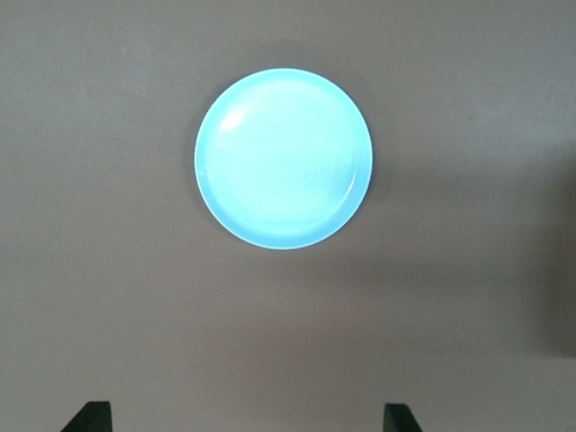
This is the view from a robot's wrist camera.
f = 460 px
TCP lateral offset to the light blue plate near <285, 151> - Right 2 cm
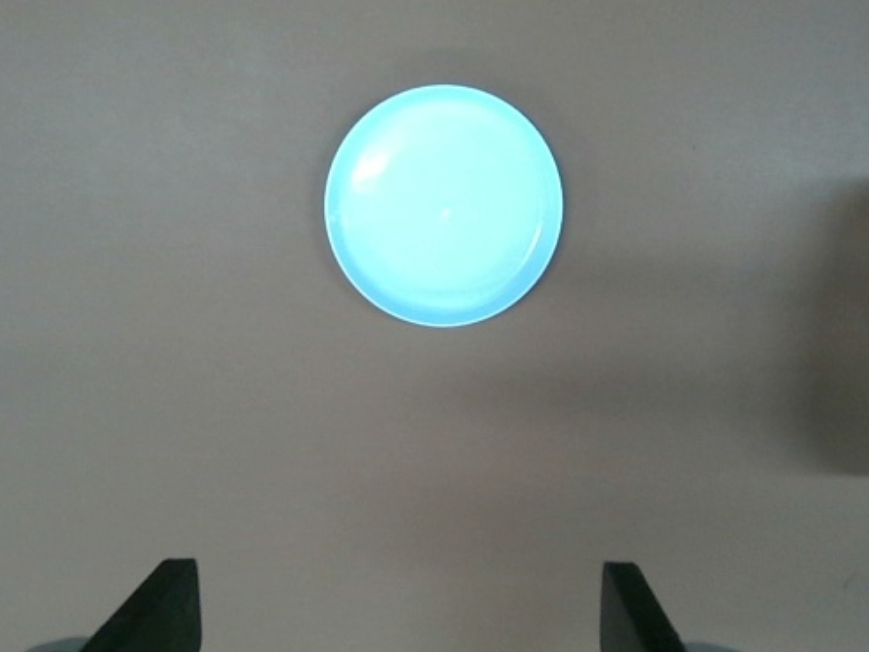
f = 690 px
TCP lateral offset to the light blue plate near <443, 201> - Right 1 cm
